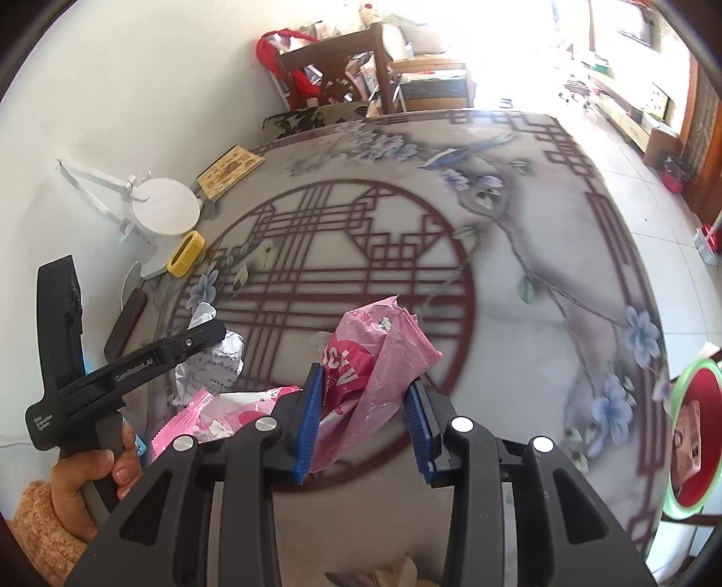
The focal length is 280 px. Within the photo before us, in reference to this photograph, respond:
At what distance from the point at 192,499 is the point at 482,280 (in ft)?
0.911

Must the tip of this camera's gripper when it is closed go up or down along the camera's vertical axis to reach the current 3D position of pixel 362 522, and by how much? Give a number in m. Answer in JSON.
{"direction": "down", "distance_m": 0.147}

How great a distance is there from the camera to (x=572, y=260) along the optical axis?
0.236 m

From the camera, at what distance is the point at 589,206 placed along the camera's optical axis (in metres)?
0.259

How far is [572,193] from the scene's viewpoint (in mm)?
275

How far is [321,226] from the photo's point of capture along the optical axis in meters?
0.364

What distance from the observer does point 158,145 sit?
0.485 metres

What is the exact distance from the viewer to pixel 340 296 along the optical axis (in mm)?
298

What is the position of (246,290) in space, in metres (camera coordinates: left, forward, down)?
(0.154, 0.348, -0.019)

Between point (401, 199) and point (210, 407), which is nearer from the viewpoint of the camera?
point (210, 407)

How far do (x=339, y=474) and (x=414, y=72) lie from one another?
2187 mm

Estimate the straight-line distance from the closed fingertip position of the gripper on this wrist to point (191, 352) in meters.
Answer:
0.129

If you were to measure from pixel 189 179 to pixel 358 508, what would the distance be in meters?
0.823

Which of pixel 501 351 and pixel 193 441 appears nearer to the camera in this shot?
pixel 193 441

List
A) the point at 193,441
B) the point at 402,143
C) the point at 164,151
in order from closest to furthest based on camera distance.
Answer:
the point at 193,441, the point at 402,143, the point at 164,151

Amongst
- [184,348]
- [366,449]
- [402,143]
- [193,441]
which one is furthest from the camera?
[402,143]

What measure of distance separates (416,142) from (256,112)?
2.438 ft

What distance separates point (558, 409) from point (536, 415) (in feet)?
0.072

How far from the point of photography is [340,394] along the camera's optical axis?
0.109m

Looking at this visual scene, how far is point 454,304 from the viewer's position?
0.256 m

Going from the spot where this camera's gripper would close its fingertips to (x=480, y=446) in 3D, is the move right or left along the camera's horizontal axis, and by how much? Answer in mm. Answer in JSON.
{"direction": "right", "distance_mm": 33}

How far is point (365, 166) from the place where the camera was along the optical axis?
409mm

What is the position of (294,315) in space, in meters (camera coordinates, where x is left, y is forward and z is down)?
(0.075, 0.303, 0.012)

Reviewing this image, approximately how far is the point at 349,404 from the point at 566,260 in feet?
0.905

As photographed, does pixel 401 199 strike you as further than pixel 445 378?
Yes

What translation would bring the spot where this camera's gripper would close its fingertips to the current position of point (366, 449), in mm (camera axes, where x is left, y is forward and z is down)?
(-3, 85, 87)

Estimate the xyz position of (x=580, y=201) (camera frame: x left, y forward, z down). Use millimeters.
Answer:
(-291, 266, -137)
